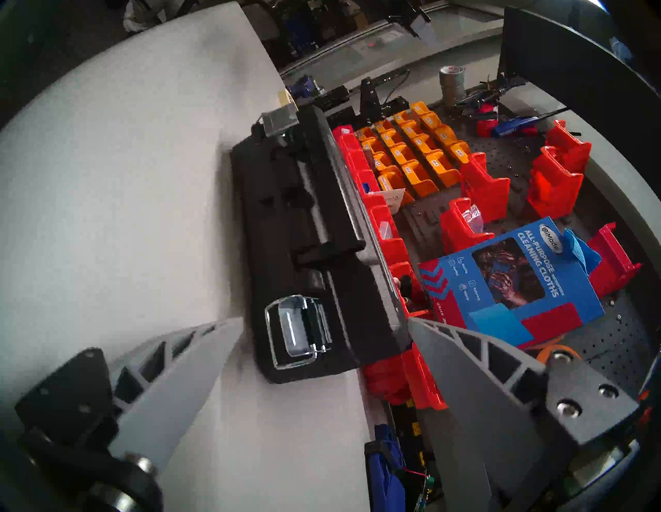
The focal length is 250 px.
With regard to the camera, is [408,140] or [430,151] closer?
[430,151]

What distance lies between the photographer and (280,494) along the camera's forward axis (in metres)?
0.147

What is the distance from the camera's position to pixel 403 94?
1.281 metres

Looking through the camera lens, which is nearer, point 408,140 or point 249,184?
point 249,184

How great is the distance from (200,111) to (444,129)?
75.8 centimetres

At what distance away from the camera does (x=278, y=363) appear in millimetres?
159

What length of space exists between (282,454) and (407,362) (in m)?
0.260

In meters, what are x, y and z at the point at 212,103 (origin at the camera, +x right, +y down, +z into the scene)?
(-0.134, -0.178, 0.273)

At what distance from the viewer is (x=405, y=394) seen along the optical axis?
0.436m

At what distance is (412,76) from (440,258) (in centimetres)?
144.5

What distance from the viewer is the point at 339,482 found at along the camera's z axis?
0.222 metres

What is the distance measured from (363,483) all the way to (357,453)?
3.8cm

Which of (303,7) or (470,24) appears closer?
(470,24)

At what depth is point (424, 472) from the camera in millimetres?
354

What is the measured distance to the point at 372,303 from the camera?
0.552 ft

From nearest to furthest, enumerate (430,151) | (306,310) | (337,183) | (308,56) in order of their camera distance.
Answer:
(306,310) < (337,183) < (430,151) < (308,56)

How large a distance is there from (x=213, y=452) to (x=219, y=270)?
0.392ft

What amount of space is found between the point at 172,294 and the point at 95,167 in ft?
0.273

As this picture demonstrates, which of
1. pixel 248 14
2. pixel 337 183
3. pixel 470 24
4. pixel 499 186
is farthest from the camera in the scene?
pixel 470 24

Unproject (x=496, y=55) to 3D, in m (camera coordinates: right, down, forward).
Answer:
(0.981, -1.147, 1.170)

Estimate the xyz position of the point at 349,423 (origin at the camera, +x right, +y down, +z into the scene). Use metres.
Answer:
(0.031, 0.219, 0.306)

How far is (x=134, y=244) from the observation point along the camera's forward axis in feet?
0.416

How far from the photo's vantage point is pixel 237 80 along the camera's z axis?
383 mm
